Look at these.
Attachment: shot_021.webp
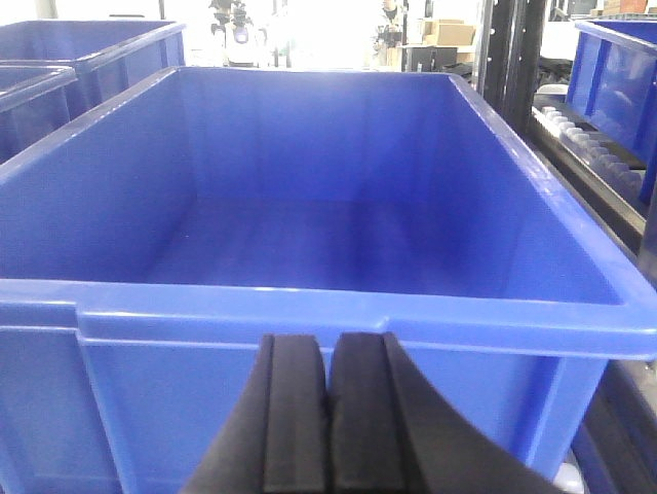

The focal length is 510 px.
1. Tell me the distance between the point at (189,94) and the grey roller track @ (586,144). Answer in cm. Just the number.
67.4
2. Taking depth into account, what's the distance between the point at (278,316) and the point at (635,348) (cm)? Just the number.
14.2
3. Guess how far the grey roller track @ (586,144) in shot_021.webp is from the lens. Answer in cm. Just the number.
89.4
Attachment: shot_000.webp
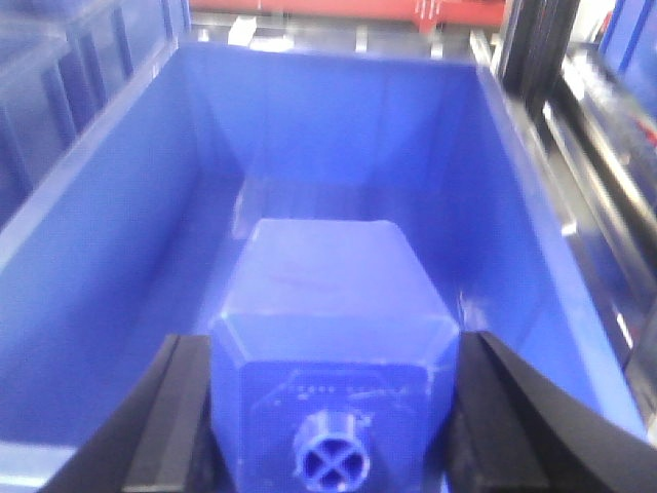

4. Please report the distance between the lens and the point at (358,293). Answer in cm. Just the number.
8.9
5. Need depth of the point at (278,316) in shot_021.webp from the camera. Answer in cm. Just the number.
20.8
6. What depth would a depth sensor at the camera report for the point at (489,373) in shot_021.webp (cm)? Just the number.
23.0
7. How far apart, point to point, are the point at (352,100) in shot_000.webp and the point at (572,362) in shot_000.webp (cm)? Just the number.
39.4
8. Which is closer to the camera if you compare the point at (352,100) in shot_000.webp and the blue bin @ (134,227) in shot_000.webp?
blue bin @ (134,227) in shot_000.webp
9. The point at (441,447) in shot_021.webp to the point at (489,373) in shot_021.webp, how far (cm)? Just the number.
17.0
